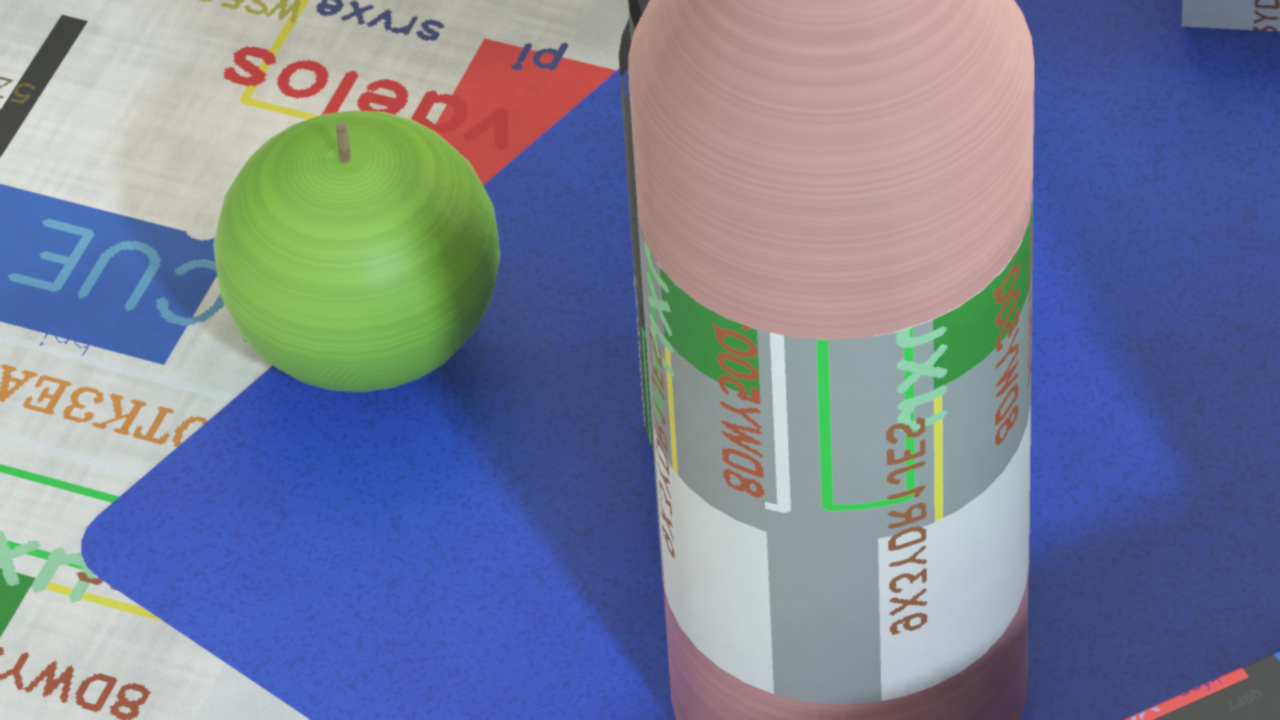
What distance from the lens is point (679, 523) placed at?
1065mm

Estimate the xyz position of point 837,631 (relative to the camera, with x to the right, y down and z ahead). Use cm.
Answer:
(3.9, 5.4, 106.0)

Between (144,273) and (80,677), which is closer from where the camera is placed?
(80,677)

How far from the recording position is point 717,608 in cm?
107.0

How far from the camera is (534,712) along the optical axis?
1.130 metres

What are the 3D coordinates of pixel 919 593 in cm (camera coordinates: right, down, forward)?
(5.6, 4.6, 105.5)

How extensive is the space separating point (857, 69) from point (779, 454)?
0.097m

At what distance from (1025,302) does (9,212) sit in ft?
1.005

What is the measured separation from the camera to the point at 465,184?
1.169 meters

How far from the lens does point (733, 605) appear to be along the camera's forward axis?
3.496 ft

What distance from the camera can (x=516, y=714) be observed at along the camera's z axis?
1.130m

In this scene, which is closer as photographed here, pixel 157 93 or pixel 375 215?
pixel 375 215

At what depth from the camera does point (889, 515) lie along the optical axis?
1035 mm

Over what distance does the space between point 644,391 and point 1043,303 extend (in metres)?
0.101

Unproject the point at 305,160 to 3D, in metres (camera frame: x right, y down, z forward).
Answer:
(-0.073, -0.044, 1.163)

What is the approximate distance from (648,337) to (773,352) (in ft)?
0.150

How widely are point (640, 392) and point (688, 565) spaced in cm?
12.4

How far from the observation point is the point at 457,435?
1184 millimetres

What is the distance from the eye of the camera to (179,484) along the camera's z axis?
3.865 feet

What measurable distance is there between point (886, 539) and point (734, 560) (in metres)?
0.033
